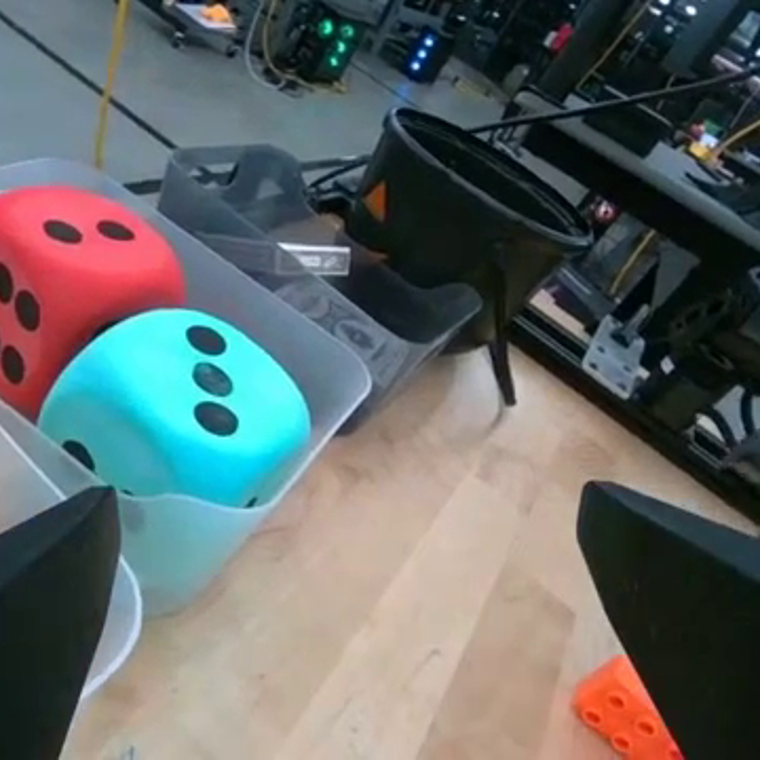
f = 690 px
Q: Side of the red die at (x=62, y=264) with respect to the end effector: left or right?
A: left
Q: In gripper-forward terms, how far away is the red die at (x=62, y=264) from the tips?
A: approx. 176mm
Q: Please report the left/right offset of the teal die at (x=176, y=410) from the gripper.
A: 47mm to the left
